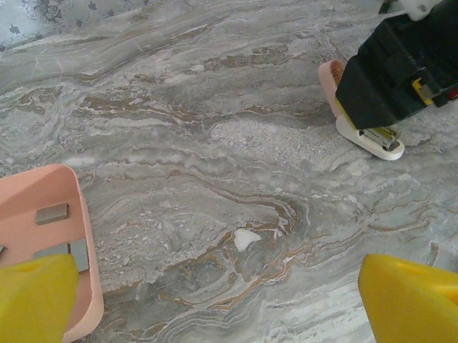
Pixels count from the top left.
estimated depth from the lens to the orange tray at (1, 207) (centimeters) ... 25.2
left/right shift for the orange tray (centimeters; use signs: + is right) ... -18.1
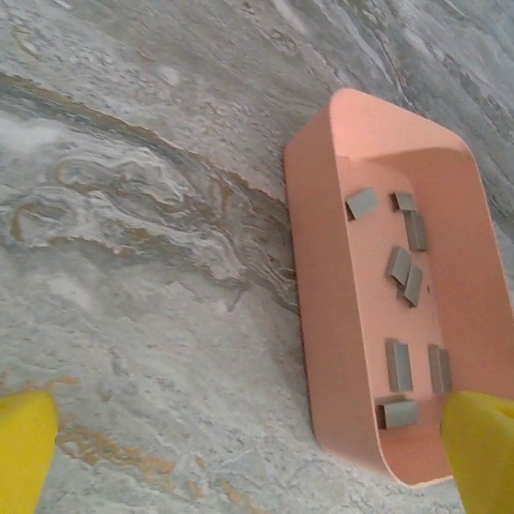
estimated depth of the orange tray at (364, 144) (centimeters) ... 25.3
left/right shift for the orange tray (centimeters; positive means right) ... +7.0
